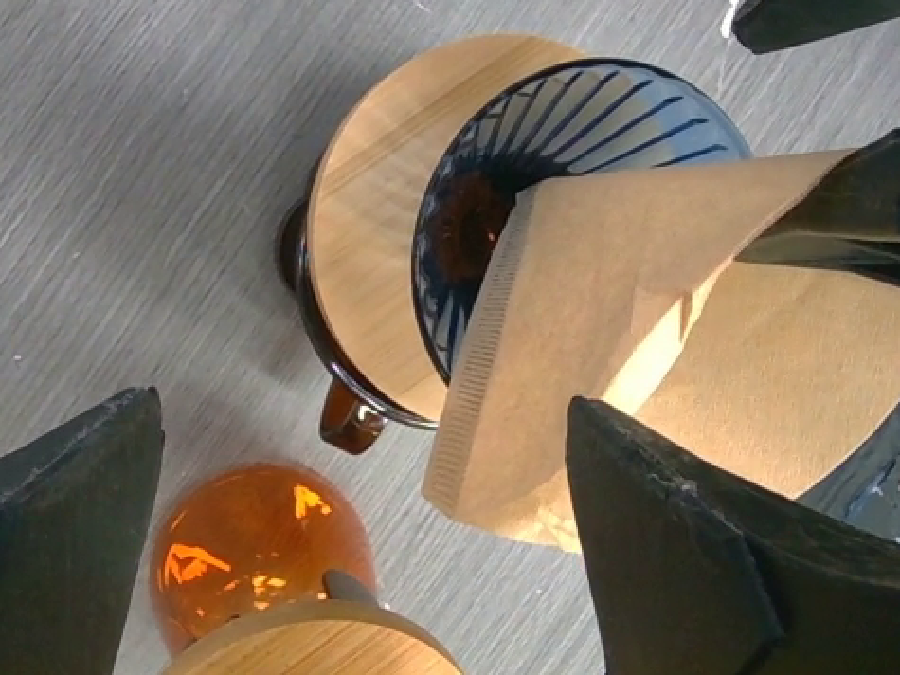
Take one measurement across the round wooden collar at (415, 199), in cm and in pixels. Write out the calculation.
Real size ≈ 10.2 cm
Opposite edges: (351, 361), (480, 37)
Size in pixels = √((480 - 351)² + (361 - 37)²) = 349 px
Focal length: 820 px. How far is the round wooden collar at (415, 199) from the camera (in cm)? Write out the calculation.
Depth = focal length × real size / size in pixels = 820 × 10.2 / 349 = 24.0 cm
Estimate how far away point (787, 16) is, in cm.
19.1
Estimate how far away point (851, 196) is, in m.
0.141
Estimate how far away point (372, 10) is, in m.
0.323
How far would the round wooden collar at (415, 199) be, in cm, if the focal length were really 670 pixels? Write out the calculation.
Depth = focal length × real size / size in pixels = 670 × 10.2 / 349 = 19.6 cm
